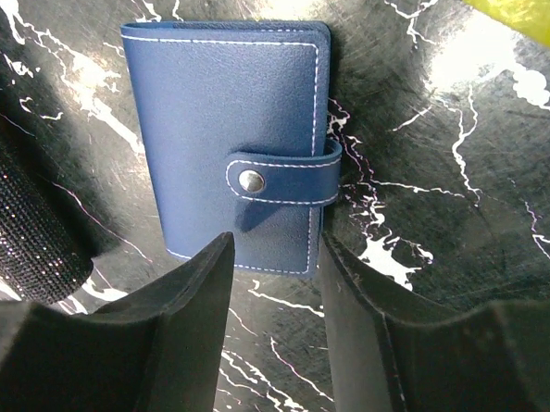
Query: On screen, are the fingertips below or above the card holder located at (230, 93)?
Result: Below.
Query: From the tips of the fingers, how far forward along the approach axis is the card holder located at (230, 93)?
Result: About 2.5cm.
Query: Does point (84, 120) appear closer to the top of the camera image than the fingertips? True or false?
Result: True.
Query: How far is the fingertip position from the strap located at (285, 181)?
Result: About 2.9cm.
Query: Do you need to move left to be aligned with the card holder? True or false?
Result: True.
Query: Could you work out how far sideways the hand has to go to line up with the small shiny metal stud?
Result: 0.9cm left.
